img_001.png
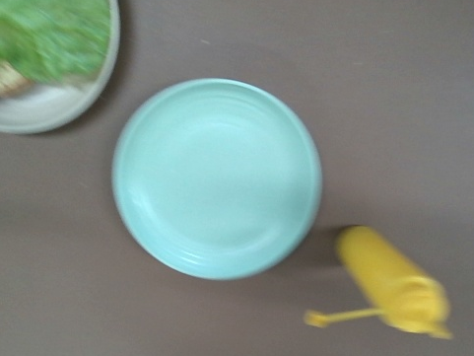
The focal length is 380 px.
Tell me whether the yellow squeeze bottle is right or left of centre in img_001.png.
right
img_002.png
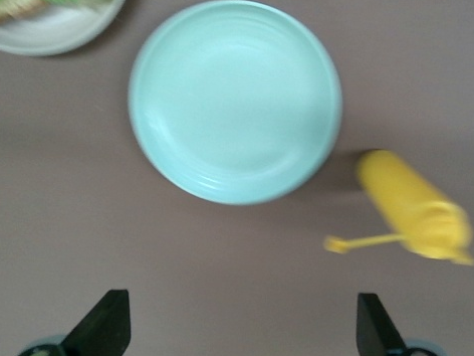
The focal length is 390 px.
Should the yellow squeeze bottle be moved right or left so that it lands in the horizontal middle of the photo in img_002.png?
left
